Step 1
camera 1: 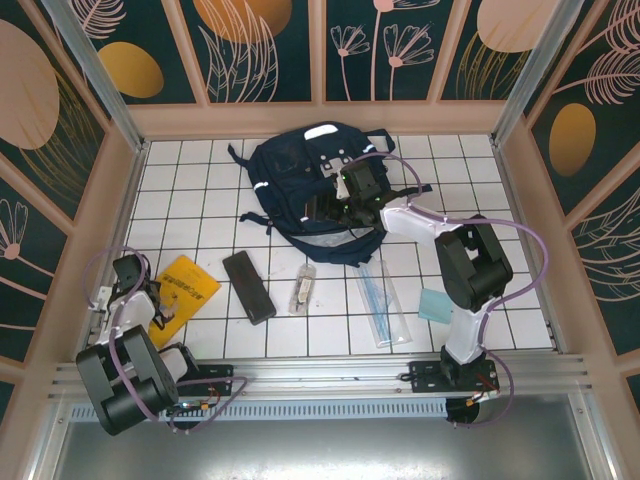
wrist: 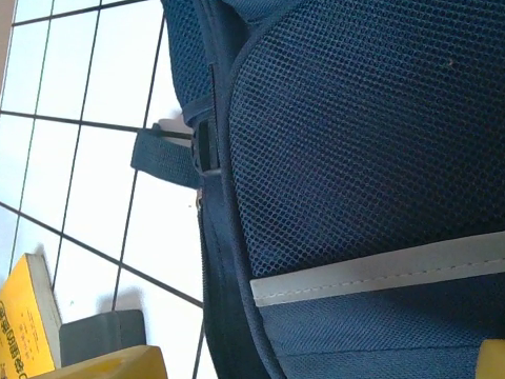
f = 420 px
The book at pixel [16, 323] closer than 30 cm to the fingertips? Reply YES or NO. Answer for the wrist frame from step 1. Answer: NO
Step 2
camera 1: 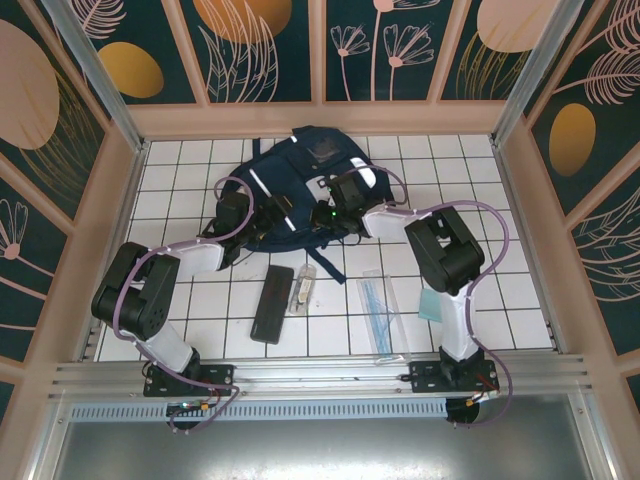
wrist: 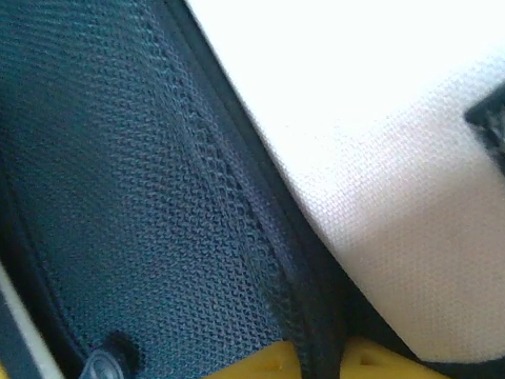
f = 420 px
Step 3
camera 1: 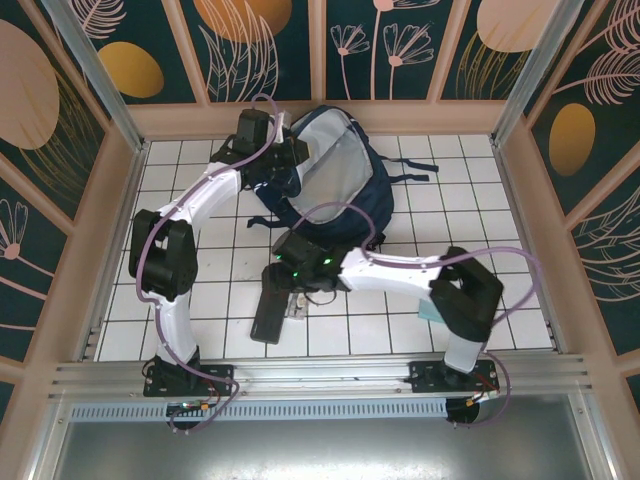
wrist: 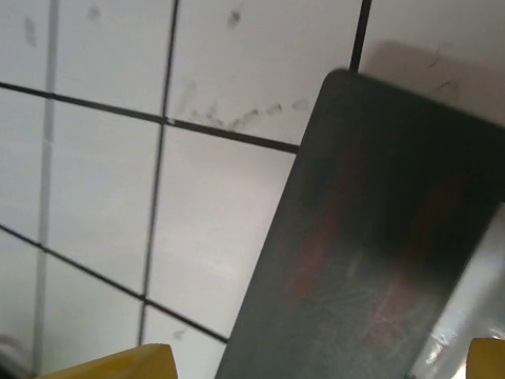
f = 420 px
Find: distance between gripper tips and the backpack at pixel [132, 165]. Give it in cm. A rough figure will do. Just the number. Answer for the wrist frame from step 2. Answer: 6
